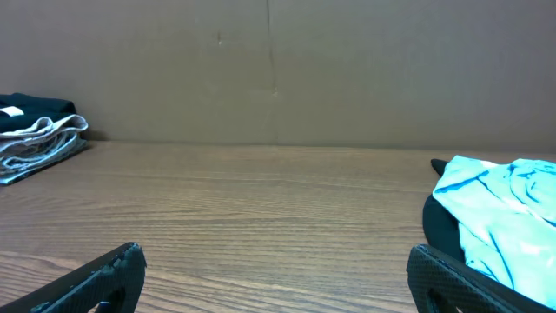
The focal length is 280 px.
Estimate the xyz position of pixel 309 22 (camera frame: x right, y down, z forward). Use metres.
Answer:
(0.063, -0.243, 0.514)

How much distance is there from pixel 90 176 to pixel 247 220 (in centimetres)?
36.2

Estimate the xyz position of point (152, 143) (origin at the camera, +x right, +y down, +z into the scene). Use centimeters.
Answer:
(-31.0, -3.1, 70.9)

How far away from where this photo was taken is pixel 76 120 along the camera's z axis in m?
0.65

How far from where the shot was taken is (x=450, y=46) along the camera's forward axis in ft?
1.64

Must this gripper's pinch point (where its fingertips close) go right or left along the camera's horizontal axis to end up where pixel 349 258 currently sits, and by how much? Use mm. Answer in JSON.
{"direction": "right", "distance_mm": 90}

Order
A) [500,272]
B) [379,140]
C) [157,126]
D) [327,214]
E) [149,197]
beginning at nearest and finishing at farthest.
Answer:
[500,272]
[327,214]
[149,197]
[379,140]
[157,126]

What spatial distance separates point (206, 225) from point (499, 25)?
582 mm

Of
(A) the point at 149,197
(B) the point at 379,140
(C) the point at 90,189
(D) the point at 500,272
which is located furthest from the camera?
(B) the point at 379,140

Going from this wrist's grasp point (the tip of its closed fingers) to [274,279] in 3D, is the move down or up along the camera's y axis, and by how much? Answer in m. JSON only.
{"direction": "down", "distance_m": 0.105}

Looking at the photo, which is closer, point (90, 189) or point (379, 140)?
point (90, 189)

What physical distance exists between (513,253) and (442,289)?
299mm

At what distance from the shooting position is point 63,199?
0.49 meters

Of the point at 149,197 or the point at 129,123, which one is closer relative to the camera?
the point at 149,197

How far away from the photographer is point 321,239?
370mm

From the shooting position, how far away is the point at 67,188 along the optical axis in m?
0.52

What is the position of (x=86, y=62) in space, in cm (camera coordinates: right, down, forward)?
(-42.9, -21.1, 63.3)

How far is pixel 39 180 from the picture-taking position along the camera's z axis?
0.55m

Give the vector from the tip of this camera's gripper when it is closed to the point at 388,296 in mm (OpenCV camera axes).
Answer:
(117, 111, 194)

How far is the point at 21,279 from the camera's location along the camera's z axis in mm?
332

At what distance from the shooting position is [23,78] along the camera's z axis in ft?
2.27

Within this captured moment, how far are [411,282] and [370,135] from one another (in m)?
0.54

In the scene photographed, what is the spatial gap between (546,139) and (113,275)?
75.6 centimetres

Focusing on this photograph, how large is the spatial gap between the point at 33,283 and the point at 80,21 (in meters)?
0.52

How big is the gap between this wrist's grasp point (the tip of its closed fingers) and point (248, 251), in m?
0.28

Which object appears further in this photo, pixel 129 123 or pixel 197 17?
pixel 129 123

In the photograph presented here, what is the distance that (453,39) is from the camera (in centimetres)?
49.4
